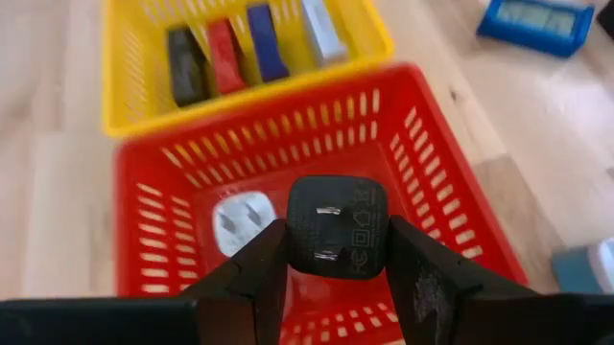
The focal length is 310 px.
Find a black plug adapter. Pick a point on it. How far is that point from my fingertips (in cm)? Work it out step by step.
Where the fingertips would meet: pixel (337, 229), depth ≈ 11.0 cm
Black plug adapter: pixel (337, 227), depth ≈ 9.5 cm
Forward = object depth - fingertip depth = 9.5 - 11.0 = -1.5 cm
Right of the fingertips ≈ -0.2 cm
Down from the fingertips ≈ -0.3 cm
Distance = √(forward² + right² + down²) = √((-1.5)² + (-0.2)² + (-0.3)²) = 1.5 cm
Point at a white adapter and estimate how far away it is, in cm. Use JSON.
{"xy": [242, 220], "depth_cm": 15.0}
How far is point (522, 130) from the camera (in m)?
0.193
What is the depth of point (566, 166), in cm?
18.2
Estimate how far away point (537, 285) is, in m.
0.160
